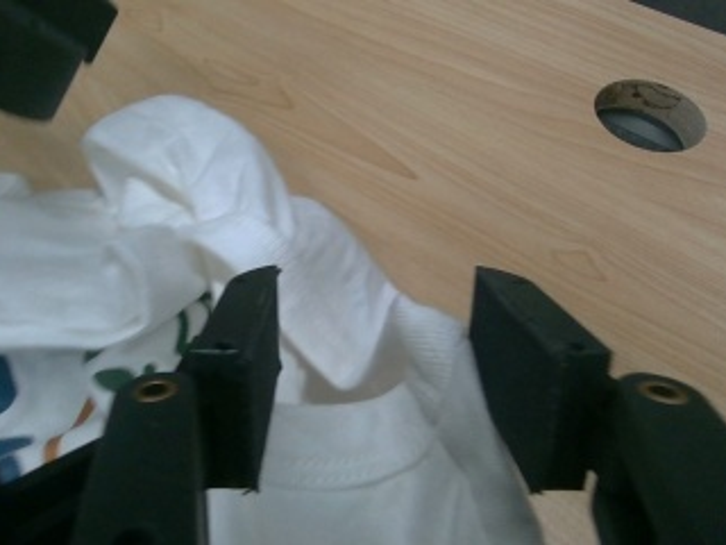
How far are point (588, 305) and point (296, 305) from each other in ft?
0.383

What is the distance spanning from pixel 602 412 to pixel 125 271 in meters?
0.128

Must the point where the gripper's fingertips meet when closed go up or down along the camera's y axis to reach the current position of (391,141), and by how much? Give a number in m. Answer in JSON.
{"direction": "up", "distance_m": 0.066}

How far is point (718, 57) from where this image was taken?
263 mm

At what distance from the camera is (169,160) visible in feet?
0.542

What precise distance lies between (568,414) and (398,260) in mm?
124

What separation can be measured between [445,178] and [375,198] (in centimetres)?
3.3

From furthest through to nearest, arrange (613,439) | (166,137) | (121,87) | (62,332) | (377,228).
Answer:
(121,87) > (377,228) > (166,137) > (62,332) > (613,439)

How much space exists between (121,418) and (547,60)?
0.268 meters

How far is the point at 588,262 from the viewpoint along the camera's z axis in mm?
196

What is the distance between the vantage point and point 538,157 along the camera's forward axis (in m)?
0.224

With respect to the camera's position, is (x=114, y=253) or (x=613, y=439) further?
(x=114, y=253)

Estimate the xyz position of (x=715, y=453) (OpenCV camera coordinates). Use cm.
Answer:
(4.0, 2.0, 5.8)

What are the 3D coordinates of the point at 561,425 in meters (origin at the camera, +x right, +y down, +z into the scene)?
(0.028, 0.022, 0.073)

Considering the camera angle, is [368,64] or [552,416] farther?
[368,64]

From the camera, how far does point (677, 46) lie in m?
0.267

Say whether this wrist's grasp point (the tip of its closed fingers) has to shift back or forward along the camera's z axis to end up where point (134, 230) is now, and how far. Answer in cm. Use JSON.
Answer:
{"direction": "forward", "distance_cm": 4.2}

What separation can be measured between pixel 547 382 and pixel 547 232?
140 mm

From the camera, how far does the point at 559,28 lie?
274 millimetres

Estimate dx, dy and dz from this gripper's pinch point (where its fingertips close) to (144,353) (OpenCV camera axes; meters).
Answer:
(-0.072, 0.019, 0.041)

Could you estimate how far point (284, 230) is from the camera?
13.4 centimetres

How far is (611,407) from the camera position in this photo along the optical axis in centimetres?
7.0

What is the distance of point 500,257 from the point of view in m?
0.195

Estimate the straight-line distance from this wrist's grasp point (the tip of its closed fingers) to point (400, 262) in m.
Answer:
0.081

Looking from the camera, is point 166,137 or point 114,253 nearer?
point 114,253

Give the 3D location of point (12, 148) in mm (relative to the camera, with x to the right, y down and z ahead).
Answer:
(-162, -57, 217)

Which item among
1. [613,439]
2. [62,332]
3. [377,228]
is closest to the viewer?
[613,439]
